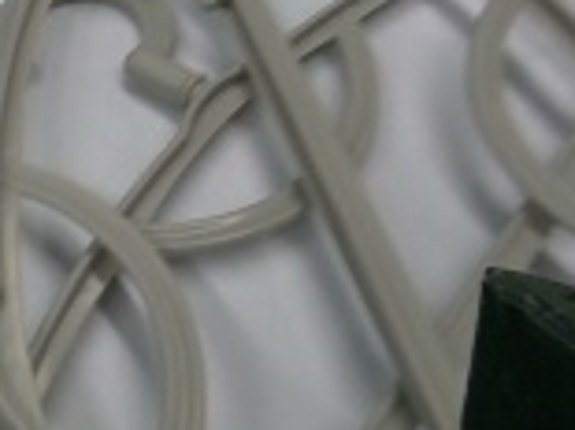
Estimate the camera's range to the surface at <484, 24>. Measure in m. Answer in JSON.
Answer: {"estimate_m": 0.300}
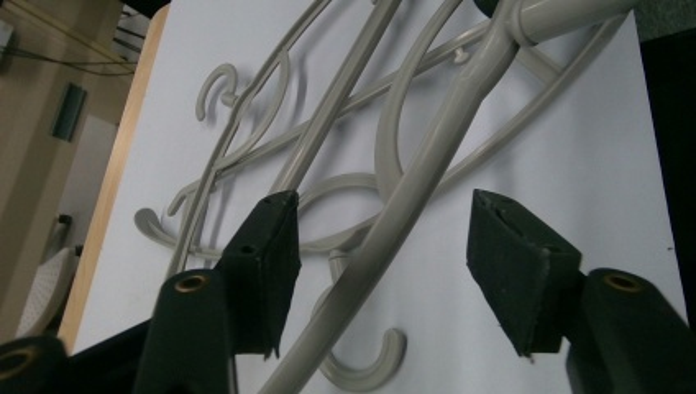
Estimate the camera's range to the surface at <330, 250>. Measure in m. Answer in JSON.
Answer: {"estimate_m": 0.235}
